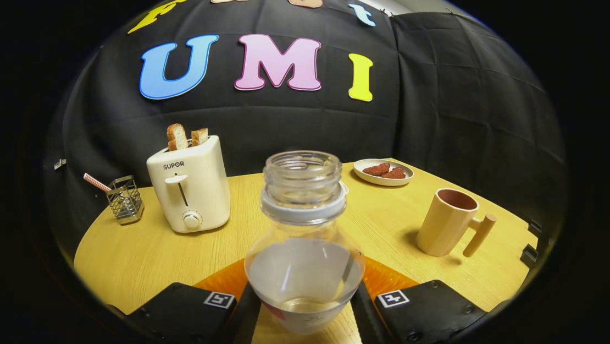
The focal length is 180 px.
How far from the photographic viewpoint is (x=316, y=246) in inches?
3.17

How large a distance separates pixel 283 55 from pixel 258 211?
67.9cm

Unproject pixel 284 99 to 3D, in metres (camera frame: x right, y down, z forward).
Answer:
(-0.082, -0.329, 0.654)

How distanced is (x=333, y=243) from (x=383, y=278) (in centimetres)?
4.9

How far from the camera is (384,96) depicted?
87.5 centimetres

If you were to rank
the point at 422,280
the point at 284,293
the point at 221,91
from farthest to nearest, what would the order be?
the point at 221,91, the point at 422,280, the point at 284,293

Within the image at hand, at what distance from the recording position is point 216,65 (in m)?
0.496

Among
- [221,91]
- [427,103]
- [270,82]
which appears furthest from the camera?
[427,103]

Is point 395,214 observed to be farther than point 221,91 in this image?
No

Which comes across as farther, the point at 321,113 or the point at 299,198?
the point at 321,113

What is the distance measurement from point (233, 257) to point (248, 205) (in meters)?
0.173

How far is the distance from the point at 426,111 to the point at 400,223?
3.119 feet

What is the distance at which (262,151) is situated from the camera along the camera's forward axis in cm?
68.6

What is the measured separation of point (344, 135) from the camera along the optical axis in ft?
2.708

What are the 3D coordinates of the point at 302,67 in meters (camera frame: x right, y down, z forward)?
(-0.012, -0.499, 0.635)

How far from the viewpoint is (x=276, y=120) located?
26.38 inches

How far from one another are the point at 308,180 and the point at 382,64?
113.4 cm

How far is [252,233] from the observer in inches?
11.21

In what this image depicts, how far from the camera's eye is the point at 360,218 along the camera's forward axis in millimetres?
332

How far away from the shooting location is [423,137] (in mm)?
911

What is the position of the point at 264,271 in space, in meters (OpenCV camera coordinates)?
(-0.022, 0.059, 0.079)

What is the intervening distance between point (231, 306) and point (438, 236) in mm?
272

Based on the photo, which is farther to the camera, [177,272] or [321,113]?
[321,113]
